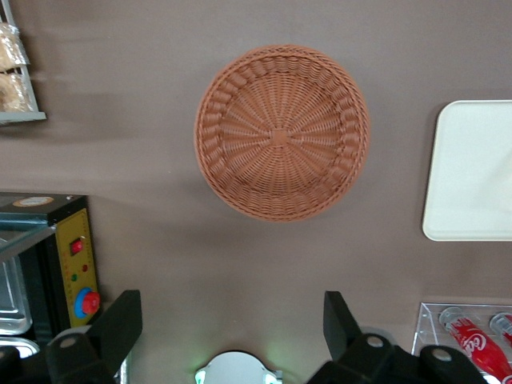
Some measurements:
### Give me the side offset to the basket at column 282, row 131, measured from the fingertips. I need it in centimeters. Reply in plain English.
With respect to the gripper tips, the lateral displacement of the basket at column 282, row 131 is 5.9 centimeters to the right.

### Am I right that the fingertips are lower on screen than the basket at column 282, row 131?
Yes.

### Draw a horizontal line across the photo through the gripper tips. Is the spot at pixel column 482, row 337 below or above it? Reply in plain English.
The spot at pixel column 482, row 337 appears below the gripper tips in the photo.

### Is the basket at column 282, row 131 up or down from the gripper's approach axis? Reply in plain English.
In gripper coordinates, pointing straight at the basket at column 282, row 131 requires the gripper to move up.

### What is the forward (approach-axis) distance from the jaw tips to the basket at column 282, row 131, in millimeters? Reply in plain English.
The axial distance from the jaws to the basket at column 282, row 131 is 415 millimeters.

